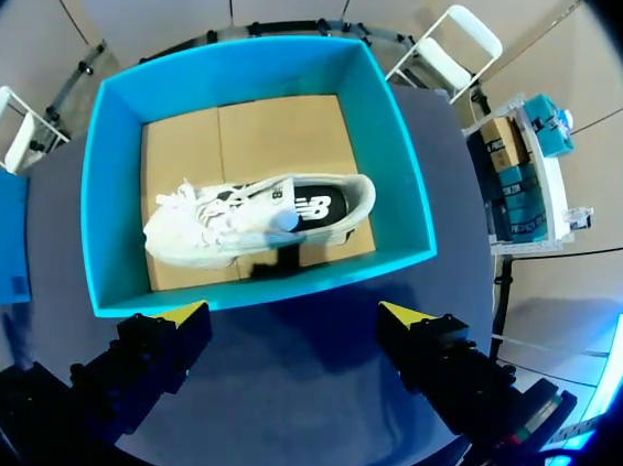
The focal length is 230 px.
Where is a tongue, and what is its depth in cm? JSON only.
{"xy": [270, 209], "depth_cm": 22.2}
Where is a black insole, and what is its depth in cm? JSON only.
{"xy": [321, 204], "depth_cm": 29.2}
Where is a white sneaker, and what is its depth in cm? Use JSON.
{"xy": [206, 226], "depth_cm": 23.7}
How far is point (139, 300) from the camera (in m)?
0.221
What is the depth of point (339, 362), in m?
0.320
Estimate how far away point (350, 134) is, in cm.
36.1
